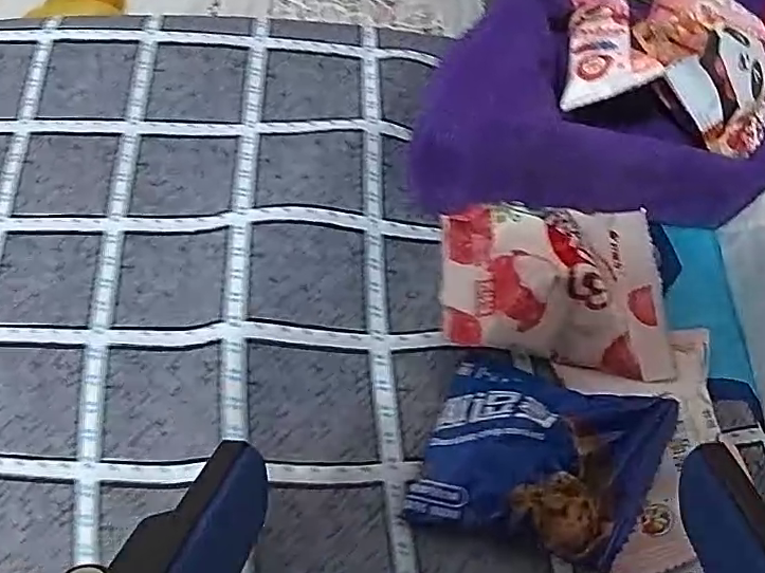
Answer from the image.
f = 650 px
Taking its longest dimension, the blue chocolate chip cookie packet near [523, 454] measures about 0.059 meters.
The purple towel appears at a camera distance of 0.197 meters.
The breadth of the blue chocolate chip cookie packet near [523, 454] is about 0.041 meters.
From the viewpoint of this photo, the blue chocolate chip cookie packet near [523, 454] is 0.161 meters away.
